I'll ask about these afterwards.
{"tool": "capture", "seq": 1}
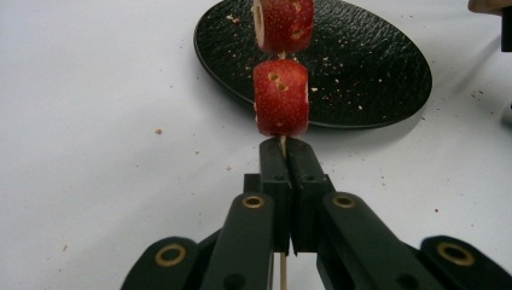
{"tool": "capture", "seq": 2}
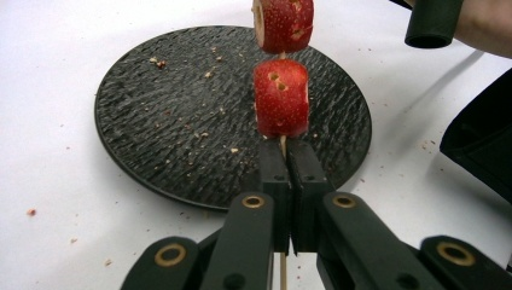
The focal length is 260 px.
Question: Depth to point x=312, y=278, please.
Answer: Estimated at 14.6 cm.

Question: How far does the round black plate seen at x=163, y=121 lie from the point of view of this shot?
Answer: Looks like 19.0 cm.

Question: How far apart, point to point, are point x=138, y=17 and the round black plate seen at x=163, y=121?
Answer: Roughly 19.0 cm in a straight line.

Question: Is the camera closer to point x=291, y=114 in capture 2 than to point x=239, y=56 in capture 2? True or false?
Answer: true

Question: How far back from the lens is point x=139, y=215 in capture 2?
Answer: Maybe 15.6 cm.

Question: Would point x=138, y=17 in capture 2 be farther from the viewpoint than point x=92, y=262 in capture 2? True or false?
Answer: true

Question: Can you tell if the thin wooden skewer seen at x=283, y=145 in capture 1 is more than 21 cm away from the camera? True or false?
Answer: false

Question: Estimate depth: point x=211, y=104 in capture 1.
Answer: 20.3 cm.

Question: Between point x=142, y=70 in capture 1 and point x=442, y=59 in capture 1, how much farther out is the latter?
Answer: by 6.7 cm

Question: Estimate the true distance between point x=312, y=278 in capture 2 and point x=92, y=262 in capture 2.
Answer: Best guess: 11.8 cm.

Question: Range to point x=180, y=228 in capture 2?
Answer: About 15.5 cm.

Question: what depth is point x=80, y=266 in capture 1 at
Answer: Around 12.4 cm.

